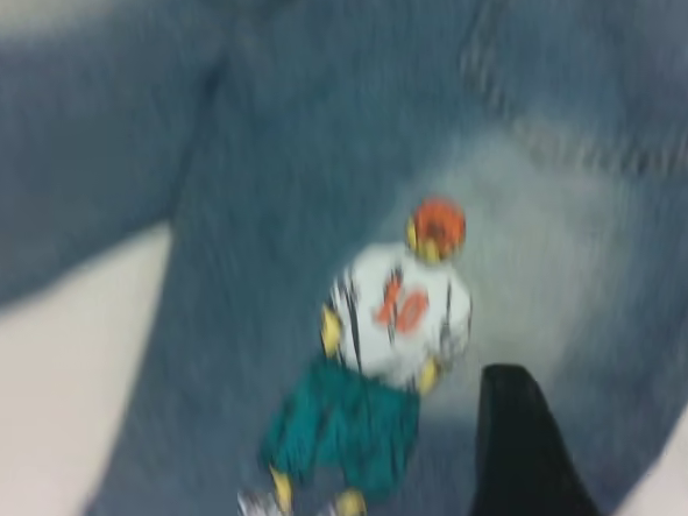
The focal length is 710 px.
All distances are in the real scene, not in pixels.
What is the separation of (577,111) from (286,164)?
0.453 ft

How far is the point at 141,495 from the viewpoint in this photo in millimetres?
304

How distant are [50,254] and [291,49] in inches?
5.59

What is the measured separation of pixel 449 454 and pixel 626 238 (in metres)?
0.127

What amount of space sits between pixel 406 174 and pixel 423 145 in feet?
0.053

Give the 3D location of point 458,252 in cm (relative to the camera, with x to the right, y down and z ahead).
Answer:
(5.1, -0.3, 31.9)

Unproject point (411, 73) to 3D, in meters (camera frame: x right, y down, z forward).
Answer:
(0.031, -0.085, 0.331)

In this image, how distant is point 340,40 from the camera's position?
32.7cm

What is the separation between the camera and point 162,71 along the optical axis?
33.4 cm

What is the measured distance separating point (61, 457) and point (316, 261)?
13.8cm

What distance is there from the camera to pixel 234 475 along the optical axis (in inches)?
11.88

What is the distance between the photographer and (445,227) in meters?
0.320

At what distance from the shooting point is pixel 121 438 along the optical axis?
1.020ft

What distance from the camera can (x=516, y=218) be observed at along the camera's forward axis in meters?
0.325

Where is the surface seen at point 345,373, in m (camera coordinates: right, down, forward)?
(0.001, 0.050, 0.308)

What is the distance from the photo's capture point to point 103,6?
345 millimetres

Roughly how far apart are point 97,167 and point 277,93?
0.290ft

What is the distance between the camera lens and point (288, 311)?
31.1 centimetres
